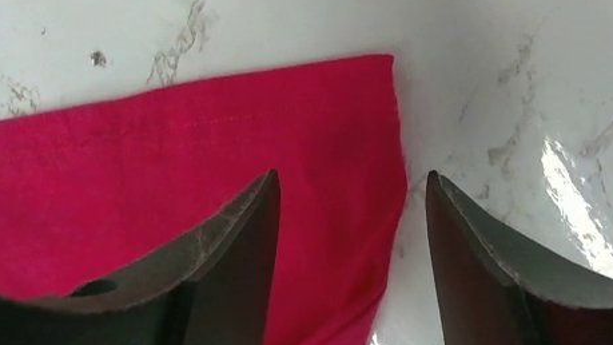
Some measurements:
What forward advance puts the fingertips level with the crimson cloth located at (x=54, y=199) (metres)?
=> Approximately 0.021 metres.
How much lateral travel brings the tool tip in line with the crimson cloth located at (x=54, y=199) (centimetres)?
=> Just about 11.1 centimetres to the left.
